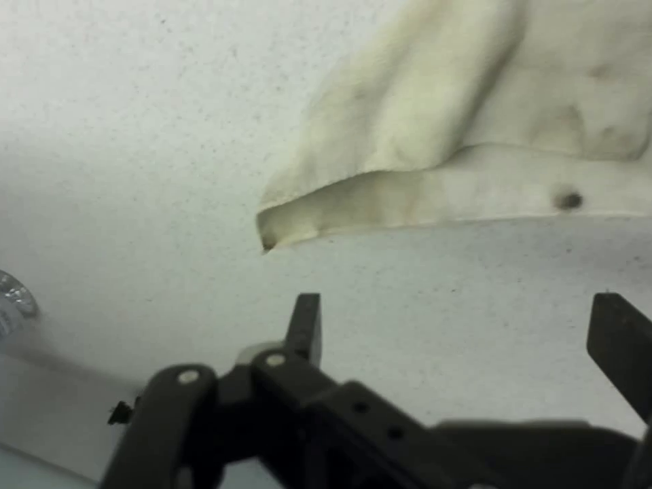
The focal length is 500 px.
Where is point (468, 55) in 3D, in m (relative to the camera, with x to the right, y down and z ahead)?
(0.072, -0.095, 0.247)

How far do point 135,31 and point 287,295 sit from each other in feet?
0.72

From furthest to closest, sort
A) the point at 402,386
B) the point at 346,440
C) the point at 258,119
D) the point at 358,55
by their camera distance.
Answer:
the point at 402,386
the point at 258,119
the point at 358,55
the point at 346,440

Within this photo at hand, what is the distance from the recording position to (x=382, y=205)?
324 mm

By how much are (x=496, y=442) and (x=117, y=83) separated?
0.35 m

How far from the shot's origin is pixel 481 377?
0.38 meters

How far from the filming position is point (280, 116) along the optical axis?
0.32 metres

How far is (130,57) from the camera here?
338mm

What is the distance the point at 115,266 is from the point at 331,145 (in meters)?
0.31

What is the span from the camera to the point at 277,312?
1.440 feet

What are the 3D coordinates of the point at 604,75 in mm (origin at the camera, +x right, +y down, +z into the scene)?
(131, -79, 227)

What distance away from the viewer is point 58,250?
0.52 metres

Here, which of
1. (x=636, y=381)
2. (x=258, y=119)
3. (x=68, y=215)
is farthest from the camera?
(x=68, y=215)

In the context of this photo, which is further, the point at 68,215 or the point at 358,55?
the point at 68,215

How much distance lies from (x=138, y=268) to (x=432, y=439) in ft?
1.47

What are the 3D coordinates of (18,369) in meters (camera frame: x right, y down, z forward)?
(-0.424, 0.174, 0.717)

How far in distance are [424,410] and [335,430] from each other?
1.242 ft

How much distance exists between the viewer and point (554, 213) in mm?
277

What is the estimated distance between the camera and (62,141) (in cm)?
41.7

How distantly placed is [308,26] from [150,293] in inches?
12.82

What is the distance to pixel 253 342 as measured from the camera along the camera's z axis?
48.3 centimetres

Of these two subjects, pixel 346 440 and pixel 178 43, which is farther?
pixel 178 43

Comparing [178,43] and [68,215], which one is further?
[68,215]
